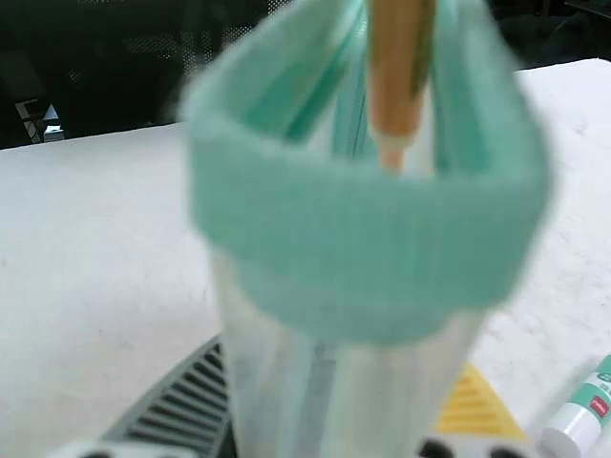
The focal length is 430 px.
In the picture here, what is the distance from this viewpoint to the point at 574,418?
0.225m

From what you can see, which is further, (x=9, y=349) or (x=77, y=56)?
(x=77, y=56)

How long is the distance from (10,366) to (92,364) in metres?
0.046

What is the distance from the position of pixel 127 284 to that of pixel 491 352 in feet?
0.782

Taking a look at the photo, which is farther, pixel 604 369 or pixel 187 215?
pixel 187 215

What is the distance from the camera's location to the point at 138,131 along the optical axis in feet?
1.457

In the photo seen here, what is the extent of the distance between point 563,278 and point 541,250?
0.092 ft

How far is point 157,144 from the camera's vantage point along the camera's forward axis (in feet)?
1.399

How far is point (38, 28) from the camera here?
1.538 ft

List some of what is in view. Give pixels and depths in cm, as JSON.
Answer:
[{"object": "tube", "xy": [582, 405], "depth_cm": 22.5}]

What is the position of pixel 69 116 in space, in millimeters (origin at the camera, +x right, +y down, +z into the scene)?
(-323, -155, 591)

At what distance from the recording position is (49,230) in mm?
332

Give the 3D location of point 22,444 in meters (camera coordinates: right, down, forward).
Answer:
(-0.143, 0.108, 0.216)

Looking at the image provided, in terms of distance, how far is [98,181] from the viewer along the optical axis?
0.380 m

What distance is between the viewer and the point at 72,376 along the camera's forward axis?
245mm

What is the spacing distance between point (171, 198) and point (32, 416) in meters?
0.188

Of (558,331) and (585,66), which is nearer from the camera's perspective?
(558,331)

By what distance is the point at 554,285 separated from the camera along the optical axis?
302 mm
